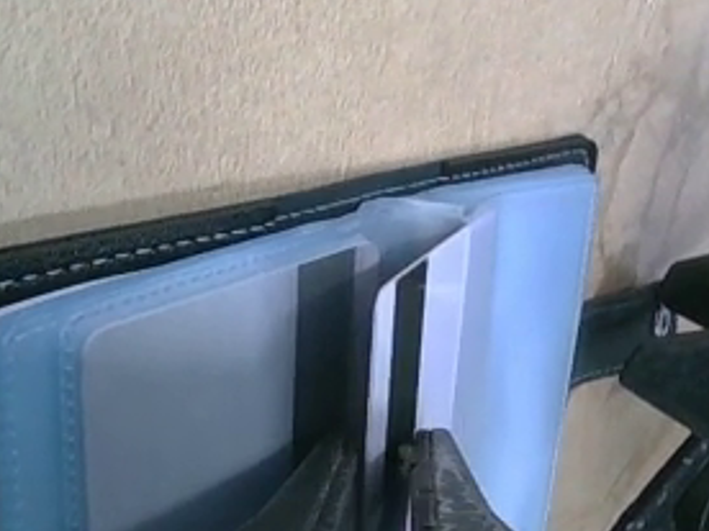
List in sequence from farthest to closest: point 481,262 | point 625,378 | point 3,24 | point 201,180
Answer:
point 625,378 → point 481,262 → point 201,180 → point 3,24

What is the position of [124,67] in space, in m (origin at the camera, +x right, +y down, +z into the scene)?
(-0.026, -0.023, 0.118)

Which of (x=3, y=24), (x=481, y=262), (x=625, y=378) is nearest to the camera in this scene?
(x=3, y=24)

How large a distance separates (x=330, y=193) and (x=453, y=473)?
0.156ft

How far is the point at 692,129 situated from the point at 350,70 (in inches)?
5.79

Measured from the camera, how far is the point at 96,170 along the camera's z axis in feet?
0.391

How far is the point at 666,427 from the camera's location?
31.3 centimetres

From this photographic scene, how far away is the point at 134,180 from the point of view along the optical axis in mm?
124

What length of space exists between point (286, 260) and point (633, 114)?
0.128m

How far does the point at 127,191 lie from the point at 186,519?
0.136ft

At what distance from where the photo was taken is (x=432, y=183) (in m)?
0.168

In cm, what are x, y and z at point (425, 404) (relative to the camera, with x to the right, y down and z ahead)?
(1.1, 2.2, 15.6)

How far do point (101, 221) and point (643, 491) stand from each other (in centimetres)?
23.9

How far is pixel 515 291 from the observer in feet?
0.610

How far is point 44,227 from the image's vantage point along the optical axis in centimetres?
11.5

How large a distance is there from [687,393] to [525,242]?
0.063 meters

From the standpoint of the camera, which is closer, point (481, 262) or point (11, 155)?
point (11, 155)

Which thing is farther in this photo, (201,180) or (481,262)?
(481,262)

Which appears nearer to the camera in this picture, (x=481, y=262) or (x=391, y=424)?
(x=391, y=424)

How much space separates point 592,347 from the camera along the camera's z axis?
242mm

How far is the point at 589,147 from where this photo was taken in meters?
0.214

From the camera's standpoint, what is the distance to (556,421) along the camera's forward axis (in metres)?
0.211

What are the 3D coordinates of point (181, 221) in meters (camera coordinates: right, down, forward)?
(-0.022, -0.006, 0.130)
